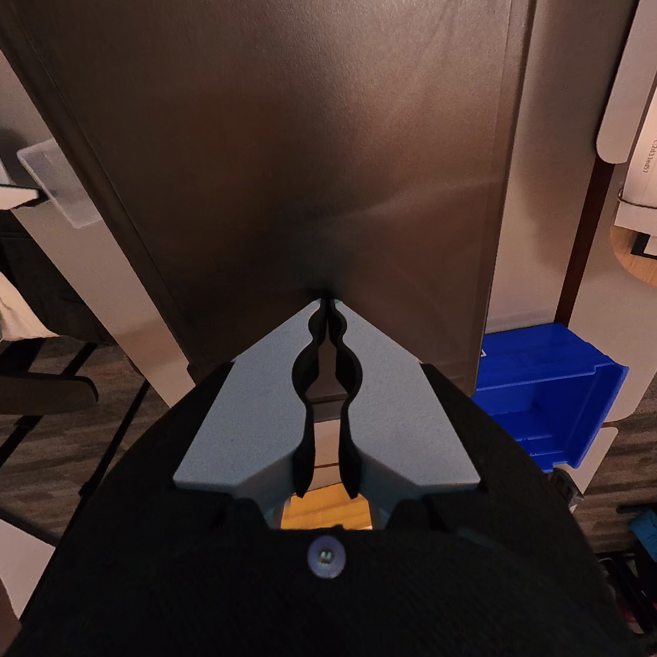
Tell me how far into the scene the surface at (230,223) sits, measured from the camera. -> 0.130 meters from the camera.
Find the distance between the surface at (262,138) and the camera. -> The depth is 0.113 meters.
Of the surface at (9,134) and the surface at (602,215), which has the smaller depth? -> That would be the surface at (9,134).
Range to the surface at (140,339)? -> Looks like 0.433 meters.
